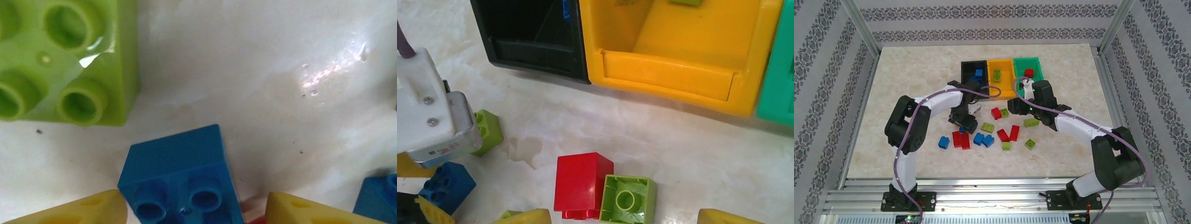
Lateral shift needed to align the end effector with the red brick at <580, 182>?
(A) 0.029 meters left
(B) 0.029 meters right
(A) 0.029 meters left
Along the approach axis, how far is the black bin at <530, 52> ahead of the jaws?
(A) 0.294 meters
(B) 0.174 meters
(B) 0.174 meters
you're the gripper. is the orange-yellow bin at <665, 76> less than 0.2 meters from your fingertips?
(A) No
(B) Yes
(B) Yes
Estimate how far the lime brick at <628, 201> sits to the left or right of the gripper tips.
0.004 meters right
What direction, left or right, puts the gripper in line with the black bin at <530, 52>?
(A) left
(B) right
(A) left
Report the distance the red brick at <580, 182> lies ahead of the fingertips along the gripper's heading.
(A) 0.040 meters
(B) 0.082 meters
(B) 0.082 meters
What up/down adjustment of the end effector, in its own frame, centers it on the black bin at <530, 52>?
0.019 meters up
